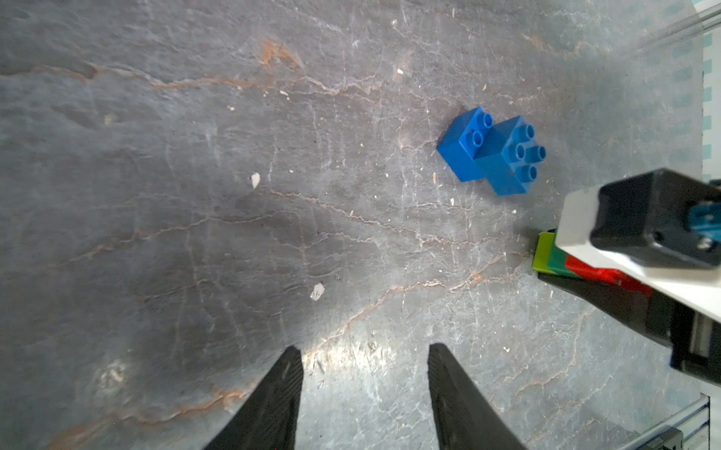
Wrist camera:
> The spot at (386, 408) is how far from the camera, in mm?
about 147 millimetres
> The spot at (94, 403) is how far from the camera, in mm?
about 91 millimetres
> The spot at (291, 341) is how far from the camera, in mm?
about 123 millimetres
> The spot at (141, 93) is how far from the camera, in mm?
about 98 millimetres
> The spot at (69, 388) is how far from the camera, in mm?
about 88 millimetres
> The spot at (382, 145) is how far from the camera, in mm?
about 150 millimetres
